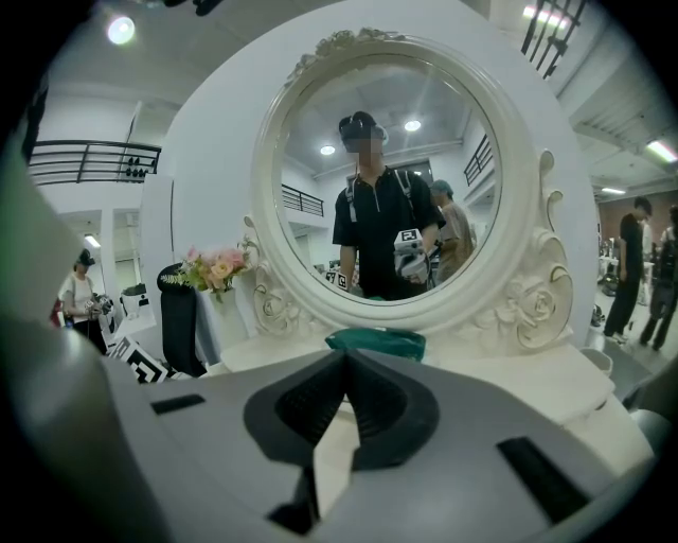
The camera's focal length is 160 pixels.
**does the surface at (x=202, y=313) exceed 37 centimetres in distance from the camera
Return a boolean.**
True

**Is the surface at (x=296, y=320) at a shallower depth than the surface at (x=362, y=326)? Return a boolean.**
False

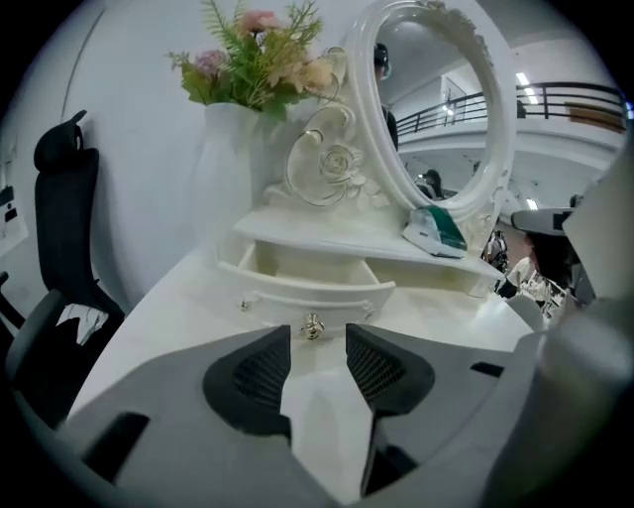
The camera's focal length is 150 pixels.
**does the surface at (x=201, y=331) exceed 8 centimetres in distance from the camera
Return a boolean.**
True

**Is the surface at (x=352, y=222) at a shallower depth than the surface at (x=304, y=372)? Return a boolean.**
False

